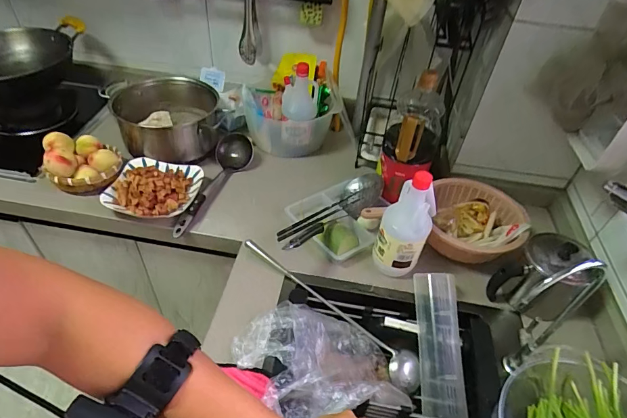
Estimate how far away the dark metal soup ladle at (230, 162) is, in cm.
91.5
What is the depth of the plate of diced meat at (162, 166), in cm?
86.2
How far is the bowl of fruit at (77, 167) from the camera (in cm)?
87.8
